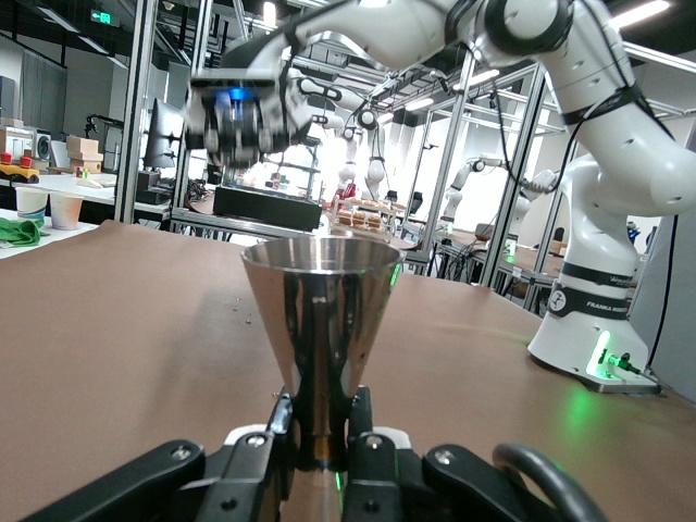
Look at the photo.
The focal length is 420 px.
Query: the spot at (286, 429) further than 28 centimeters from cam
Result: nope
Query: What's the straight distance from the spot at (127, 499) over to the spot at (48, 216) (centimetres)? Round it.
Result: ~124 centimeters
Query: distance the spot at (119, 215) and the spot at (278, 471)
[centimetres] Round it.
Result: ~129 centimeters
